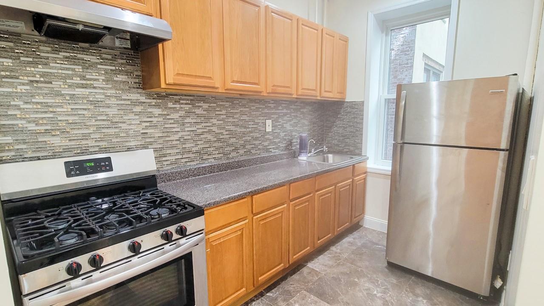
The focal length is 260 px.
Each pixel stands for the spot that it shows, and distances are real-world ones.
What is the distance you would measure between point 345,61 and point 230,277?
2614 mm

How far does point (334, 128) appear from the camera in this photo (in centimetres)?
336

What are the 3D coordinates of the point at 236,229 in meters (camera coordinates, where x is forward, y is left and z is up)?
(1.70, 0.23, -0.50)

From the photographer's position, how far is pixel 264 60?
2141 millimetres

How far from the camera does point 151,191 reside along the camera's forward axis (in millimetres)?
1686

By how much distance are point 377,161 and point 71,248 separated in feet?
10.1

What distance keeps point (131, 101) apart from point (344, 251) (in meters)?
2.30

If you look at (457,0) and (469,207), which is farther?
(457,0)

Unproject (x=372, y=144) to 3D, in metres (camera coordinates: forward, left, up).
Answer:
(3.19, -1.21, 0.11)

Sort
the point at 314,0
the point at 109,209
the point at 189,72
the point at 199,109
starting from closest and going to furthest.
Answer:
the point at 109,209 → the point at 189,72 → the point at 199,109 → the point at 314,0

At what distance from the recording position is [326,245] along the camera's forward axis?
2746 millimetres

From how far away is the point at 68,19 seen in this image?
115 centimetres

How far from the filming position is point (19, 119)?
134 centimetres

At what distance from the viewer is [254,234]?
1.83 metres

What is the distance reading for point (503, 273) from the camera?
6.37 ft

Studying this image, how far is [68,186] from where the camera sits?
142cm

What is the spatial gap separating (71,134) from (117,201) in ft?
1.53

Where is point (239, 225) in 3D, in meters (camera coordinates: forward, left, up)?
(1.71, 0.22, -0.47)

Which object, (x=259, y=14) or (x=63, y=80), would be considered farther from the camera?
(x=259, y=14)

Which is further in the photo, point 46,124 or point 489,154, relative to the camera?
point 489,154

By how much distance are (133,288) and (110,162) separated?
74cm

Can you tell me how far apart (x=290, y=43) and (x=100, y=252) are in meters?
2.09

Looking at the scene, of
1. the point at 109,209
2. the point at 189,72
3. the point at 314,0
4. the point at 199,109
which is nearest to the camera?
the point at 109,209
